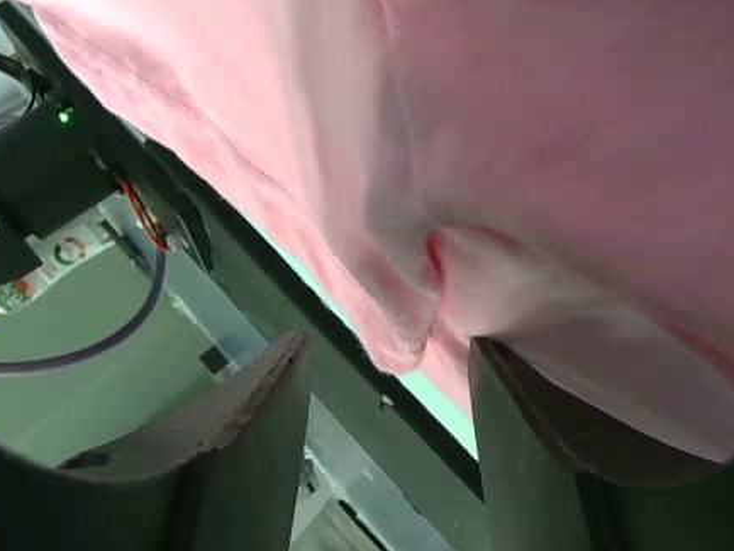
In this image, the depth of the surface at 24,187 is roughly 34.2 centimeters.
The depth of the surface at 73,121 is 35.3 centimeters.
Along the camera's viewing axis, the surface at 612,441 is 8.4 centimeters out.
